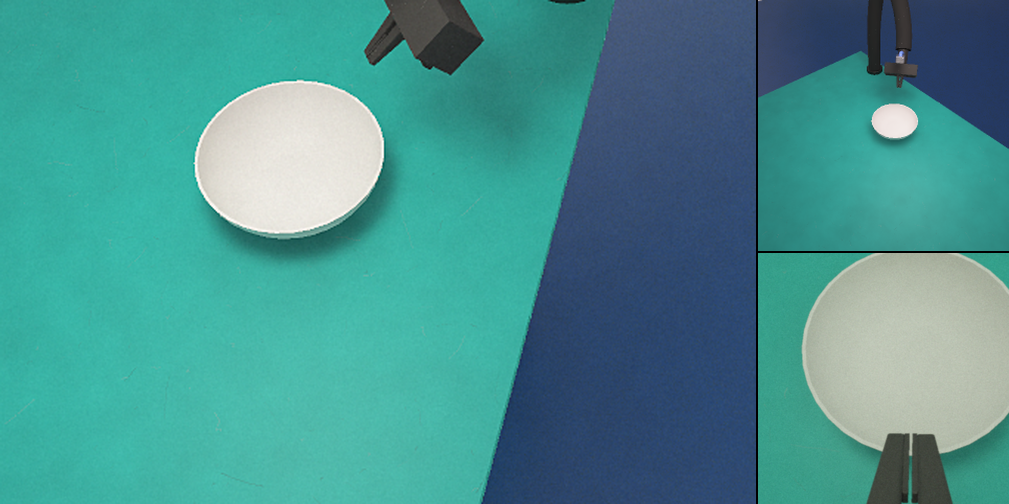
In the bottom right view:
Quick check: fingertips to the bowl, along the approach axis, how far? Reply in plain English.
Looks like 183 mm.
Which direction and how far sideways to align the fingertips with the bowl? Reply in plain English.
It's 4 mm to the right.
